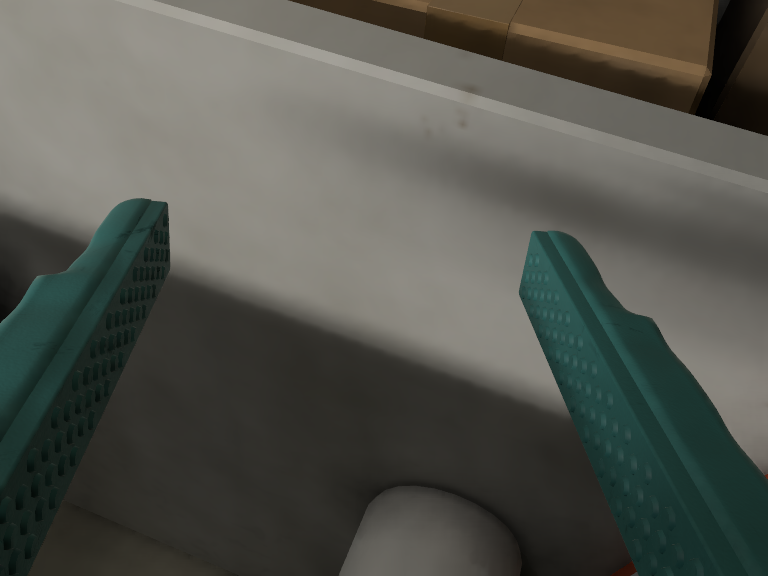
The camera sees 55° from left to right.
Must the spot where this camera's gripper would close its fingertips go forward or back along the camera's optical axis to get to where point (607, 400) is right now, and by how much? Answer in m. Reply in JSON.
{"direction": "back", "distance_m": 0.052}

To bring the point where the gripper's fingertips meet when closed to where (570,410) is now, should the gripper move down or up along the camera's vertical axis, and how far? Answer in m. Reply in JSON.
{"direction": "down", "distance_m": 0.031}

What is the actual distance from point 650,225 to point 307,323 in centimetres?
18.4

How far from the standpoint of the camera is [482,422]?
390 millimetres

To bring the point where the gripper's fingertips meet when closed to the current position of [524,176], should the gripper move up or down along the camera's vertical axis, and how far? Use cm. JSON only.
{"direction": "up", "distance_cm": 3.3}

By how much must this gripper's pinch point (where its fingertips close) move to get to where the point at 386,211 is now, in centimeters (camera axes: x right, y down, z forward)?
(0.9, -2.4, 14.6)

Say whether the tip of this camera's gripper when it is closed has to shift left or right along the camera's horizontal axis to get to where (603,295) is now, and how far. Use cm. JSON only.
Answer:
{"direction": "right", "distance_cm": 5.0}

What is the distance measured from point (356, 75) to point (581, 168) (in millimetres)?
90

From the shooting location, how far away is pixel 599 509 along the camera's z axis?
405 millimetres

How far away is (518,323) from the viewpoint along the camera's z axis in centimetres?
33.1

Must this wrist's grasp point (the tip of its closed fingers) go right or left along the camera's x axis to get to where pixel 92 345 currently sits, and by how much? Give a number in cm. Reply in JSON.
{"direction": "left", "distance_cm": 3.7}

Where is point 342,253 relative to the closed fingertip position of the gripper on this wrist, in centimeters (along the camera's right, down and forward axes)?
(-1.2, -0.7, 17.3)

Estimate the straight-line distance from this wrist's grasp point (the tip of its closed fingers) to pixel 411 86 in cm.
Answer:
12.2

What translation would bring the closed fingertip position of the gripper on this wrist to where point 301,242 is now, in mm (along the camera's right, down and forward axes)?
(-31, -13, 178)

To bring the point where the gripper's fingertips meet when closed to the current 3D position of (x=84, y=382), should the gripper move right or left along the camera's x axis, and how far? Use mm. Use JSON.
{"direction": "left", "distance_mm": 37}

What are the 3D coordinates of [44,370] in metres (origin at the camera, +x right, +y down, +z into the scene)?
(-0.048, 0.012, 0.103)

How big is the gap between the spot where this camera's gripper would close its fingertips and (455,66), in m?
0.14

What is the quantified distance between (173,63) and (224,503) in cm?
38.3

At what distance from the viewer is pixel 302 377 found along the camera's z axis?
1.381ft

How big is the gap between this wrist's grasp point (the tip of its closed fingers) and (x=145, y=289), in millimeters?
47
